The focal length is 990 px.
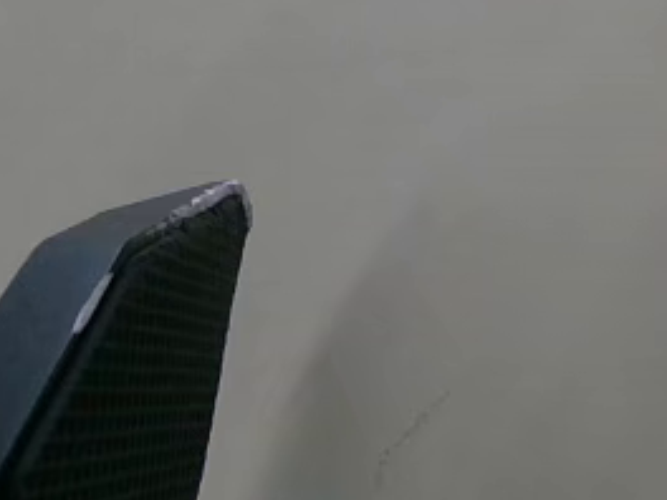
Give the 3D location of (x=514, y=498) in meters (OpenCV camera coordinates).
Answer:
(0.020, 0.027, 0.108)

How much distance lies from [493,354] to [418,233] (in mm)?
19

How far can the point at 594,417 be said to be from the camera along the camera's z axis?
0.110 metres

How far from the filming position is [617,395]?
110 millimetres

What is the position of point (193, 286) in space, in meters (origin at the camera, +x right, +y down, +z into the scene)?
(-0.012, 0.003, 0.092)

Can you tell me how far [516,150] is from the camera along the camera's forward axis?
0.129 meters

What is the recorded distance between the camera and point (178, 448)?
0.087m

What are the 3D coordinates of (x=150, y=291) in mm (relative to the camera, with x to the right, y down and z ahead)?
(-14, 3, 79)

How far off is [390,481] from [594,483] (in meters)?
0.022

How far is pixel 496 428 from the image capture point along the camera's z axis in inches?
4.41

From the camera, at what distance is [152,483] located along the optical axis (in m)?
0.081

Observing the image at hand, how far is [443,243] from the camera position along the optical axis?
12.5cm

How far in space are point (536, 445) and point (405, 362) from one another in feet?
0.060

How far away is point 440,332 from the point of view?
0.119 m

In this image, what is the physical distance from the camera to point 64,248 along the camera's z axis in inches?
3.05
